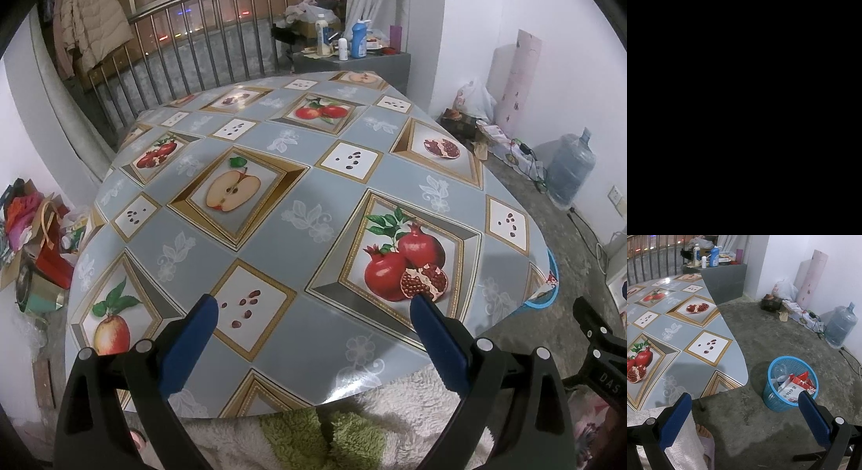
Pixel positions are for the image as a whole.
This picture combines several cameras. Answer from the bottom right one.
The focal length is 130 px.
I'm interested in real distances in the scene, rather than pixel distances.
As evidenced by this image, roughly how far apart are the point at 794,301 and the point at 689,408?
1557 mm

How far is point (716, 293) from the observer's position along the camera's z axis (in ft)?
3.698

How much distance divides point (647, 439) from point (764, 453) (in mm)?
634

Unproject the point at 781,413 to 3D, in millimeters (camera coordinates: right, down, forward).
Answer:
(197, 324, 635)

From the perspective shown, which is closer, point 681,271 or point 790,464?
point 790,464

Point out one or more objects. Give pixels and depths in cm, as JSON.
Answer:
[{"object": "slipper", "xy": [706, 440], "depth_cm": 45.9}, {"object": "concrete floor", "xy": [766, 429], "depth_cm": 56.9}]

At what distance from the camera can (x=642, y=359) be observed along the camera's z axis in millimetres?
189

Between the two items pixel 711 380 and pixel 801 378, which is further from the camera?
pixel 801 378

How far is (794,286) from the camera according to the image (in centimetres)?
140.9

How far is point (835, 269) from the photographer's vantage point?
91.0 cm

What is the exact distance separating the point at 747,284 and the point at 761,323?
0.590 meters

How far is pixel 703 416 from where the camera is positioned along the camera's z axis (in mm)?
572

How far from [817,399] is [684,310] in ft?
2.753

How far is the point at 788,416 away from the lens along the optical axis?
0.624 metres

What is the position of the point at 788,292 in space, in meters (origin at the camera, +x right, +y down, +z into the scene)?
(0.504, -0.690, 1.345)

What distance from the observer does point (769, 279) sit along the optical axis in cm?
126.8

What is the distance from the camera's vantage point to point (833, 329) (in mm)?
1059

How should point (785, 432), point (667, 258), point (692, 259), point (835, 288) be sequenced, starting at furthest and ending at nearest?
1. point (667, 258)
2. point (692, 259)
3. point (835, 288)
4. point (785, 432)
